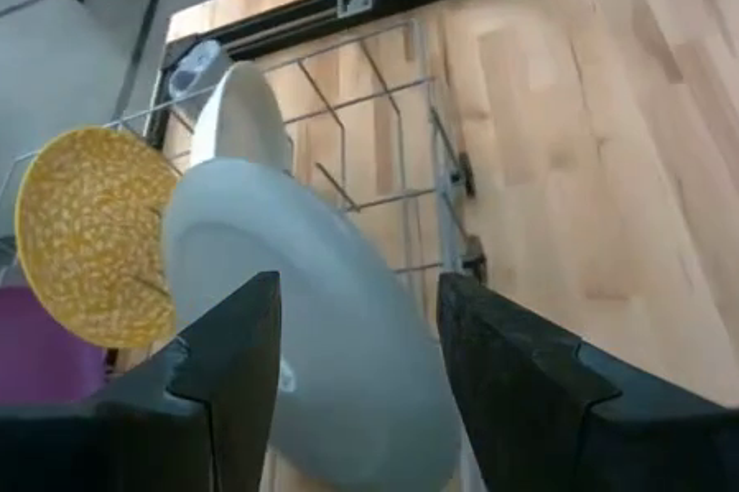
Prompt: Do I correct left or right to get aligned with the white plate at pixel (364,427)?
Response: right

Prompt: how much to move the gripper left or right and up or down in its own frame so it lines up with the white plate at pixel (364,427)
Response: right 1.6 cm, then down 14.9 cm

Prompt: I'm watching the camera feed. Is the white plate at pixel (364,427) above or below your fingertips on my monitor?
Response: below

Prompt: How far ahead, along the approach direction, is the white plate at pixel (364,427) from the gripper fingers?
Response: about 12.3 cm

